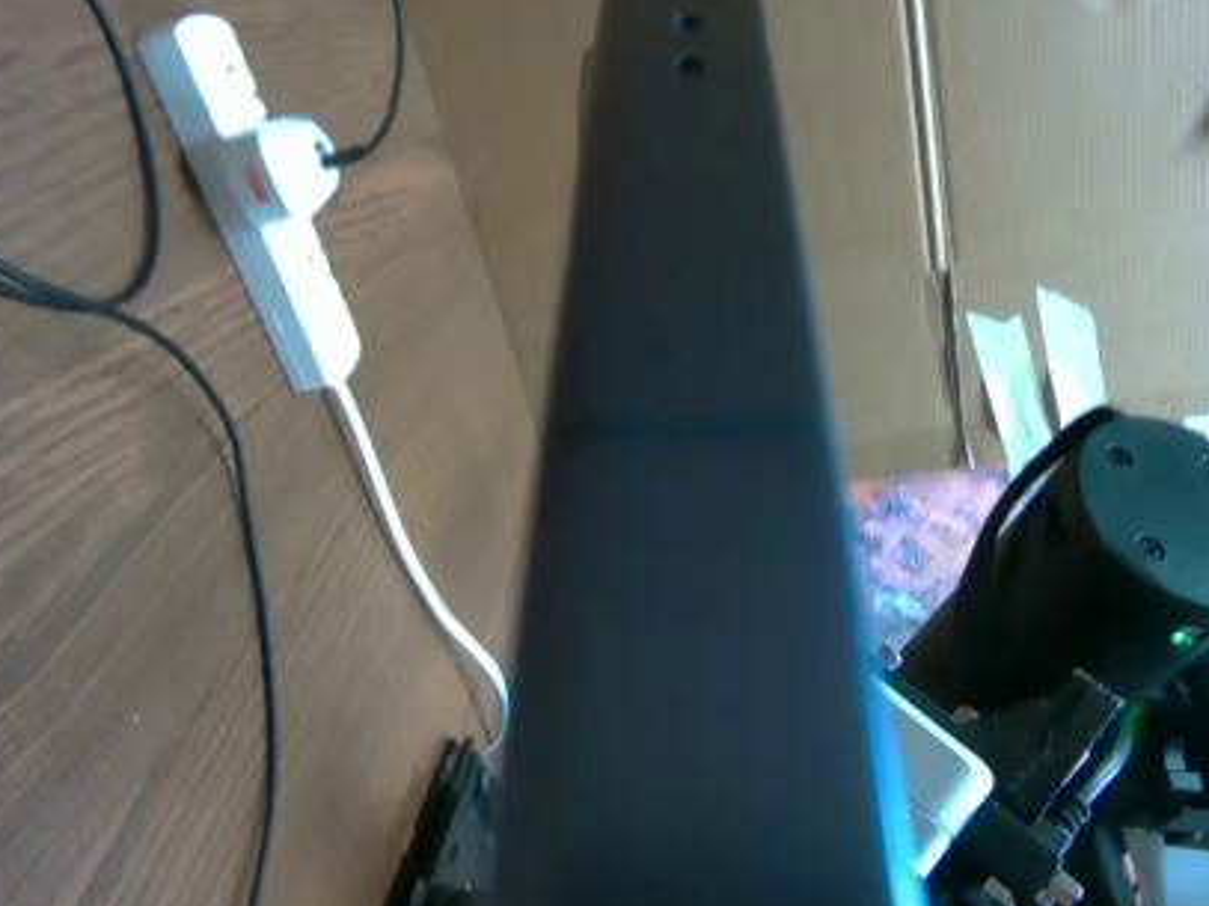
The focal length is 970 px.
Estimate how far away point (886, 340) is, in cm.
94.6
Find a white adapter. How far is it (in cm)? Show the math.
Location: (253, 155)
Edge pixels: (196, 15), (356, 363)
Apparent size = √((356 − 196)² + (363 − 15)²) = 383 px
True size ≈ 20.3 cm
Depth = focal length × true size / apparent size = 970 × 20.3 / 383 = 51.4 cm
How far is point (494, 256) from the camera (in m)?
0.93
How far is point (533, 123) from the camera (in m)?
0.87
